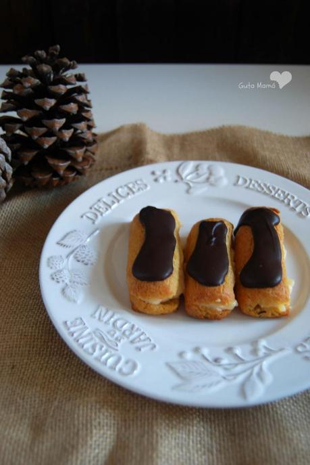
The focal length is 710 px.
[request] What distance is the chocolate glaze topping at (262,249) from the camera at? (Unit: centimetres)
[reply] 57.2 centimetres
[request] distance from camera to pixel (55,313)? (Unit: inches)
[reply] 21.6 inches
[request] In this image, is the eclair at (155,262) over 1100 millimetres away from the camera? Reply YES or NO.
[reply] NO
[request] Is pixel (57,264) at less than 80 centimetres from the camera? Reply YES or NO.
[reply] YES
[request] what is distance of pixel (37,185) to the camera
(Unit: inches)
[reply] 27.9 inches
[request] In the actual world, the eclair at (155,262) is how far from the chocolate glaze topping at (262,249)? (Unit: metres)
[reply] 0.087 metres
